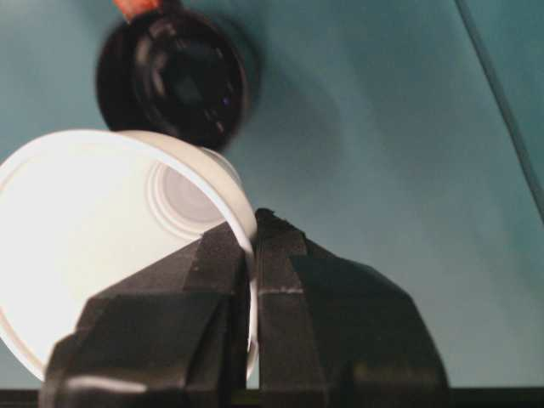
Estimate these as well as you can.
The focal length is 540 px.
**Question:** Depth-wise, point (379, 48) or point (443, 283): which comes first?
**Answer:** point (379, 48)

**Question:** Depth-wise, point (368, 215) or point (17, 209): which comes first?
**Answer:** point (17, 209)

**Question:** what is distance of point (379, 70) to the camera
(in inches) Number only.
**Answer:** 11.7

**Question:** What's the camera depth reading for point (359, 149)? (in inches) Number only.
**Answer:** 12.4

